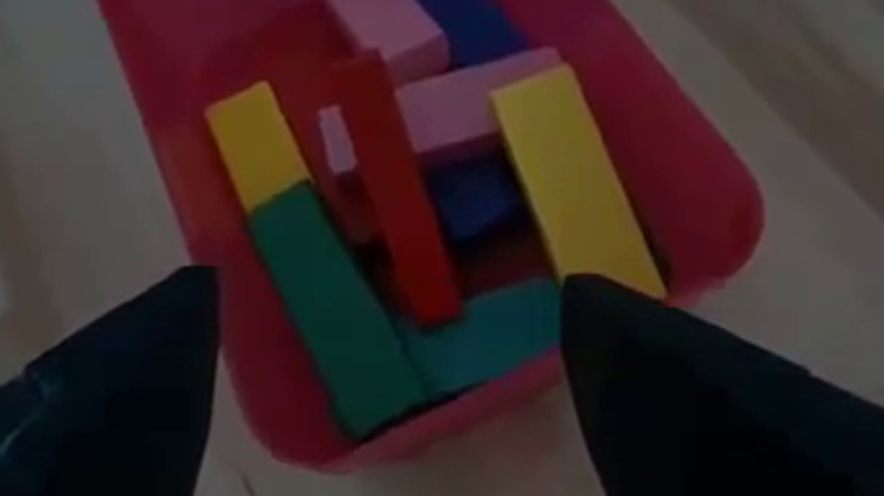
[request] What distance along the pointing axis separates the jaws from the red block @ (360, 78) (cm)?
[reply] 12.1 cm
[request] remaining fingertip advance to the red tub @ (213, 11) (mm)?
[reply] 209 mm
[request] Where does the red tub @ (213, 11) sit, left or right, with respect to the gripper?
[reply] Left
